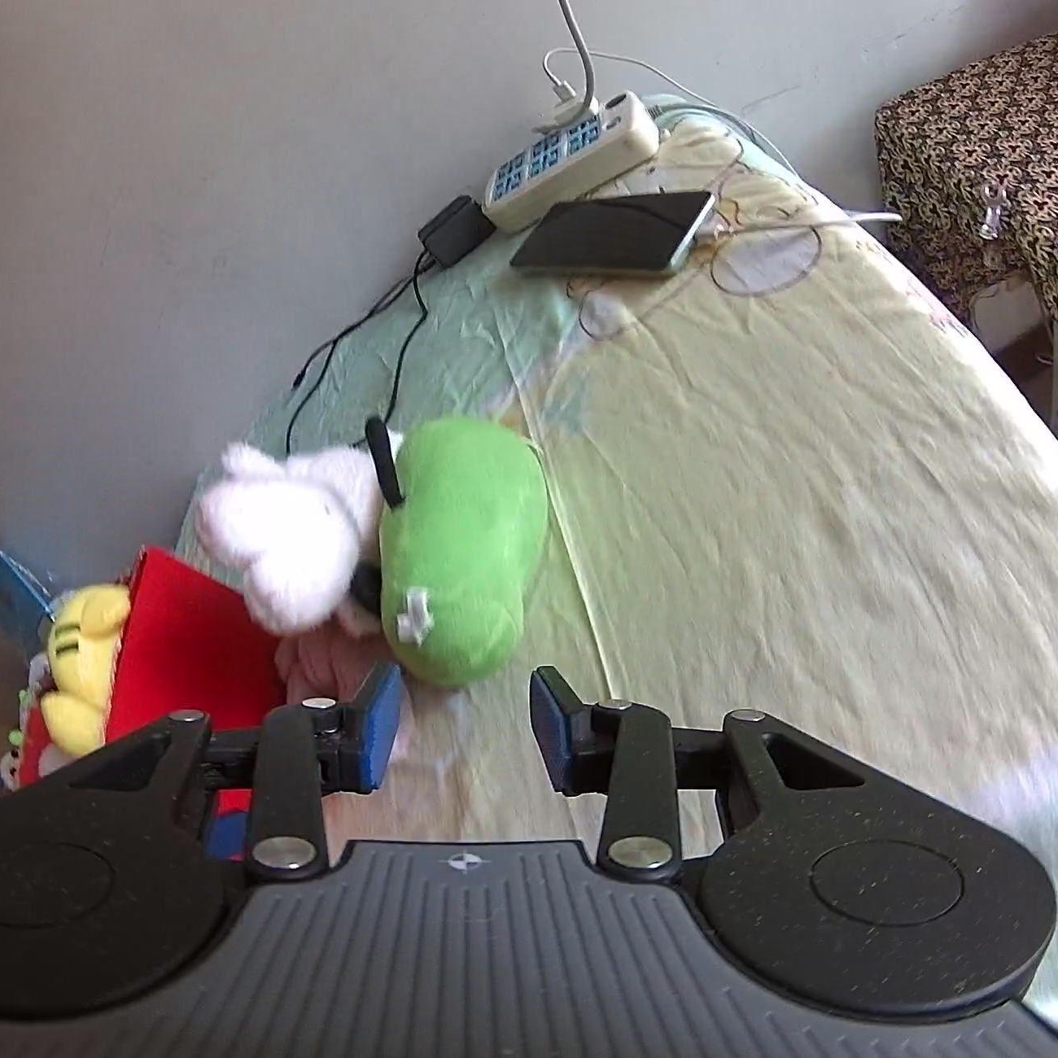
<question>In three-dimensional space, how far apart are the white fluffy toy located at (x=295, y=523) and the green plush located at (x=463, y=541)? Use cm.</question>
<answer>Approx. 6.8 centimetres</answer>
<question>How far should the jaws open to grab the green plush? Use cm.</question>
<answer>Approx. 6.5 centimetres</answer>
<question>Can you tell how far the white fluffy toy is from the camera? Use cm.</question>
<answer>Approx. 23.7 centimetres</answer>
